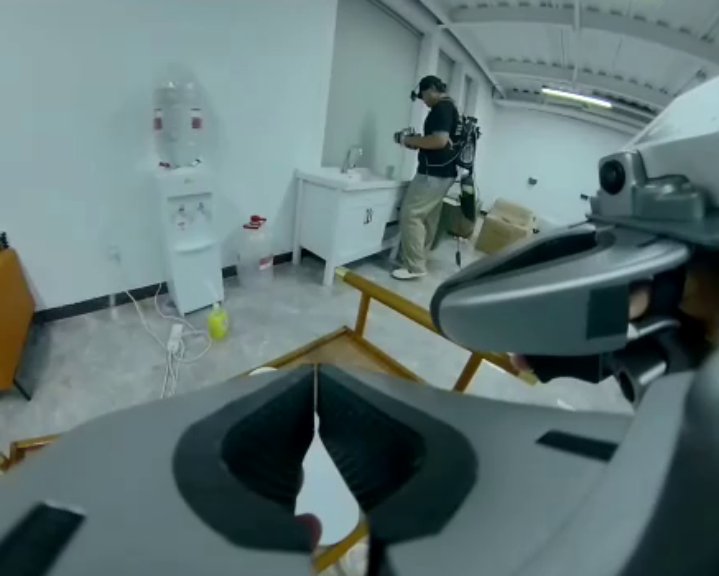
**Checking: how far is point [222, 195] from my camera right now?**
1.331 metres.

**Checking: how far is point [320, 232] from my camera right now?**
1.738 metres.

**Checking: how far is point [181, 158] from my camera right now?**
0.910 metres.

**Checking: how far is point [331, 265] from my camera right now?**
1.784 metres.

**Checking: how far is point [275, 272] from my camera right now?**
1.878 metres.

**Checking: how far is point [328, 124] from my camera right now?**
1.726 metres.

